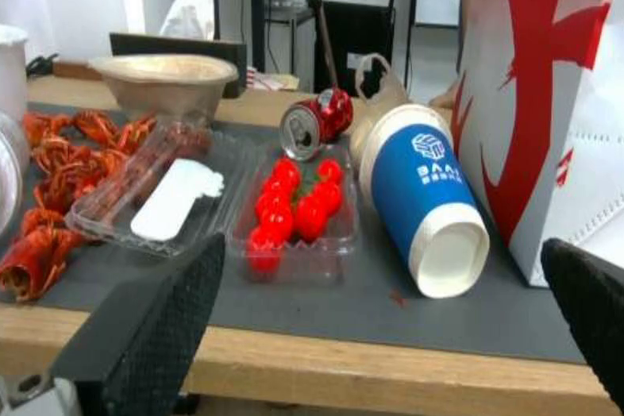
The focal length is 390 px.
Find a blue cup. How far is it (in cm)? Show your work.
Location: (427, 198)
Endpoints: (380, 219), (468, 185)
Apparent size = √((468 - 380)² + (219 - 185)²) = 94 px
Physical size ≈ 7.4 cm
Depth = focal length · physical size / apparent size = 390 · 7.4 / 94 = 30.7 cm
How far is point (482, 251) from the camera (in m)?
0.278
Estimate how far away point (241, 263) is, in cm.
29.3
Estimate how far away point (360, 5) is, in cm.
257.9
